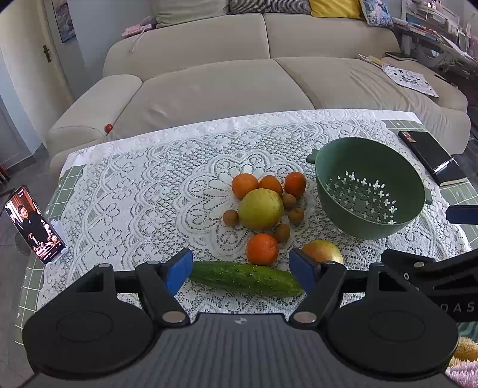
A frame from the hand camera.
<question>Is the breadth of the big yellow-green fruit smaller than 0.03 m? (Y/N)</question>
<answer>N</answer>
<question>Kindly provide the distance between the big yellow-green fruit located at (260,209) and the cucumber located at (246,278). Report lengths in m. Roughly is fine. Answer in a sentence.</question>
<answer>That's roughly 0.10 m.</answer>
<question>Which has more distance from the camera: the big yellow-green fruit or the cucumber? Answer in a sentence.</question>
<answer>It would be the big yellow-green fruit.</answer>
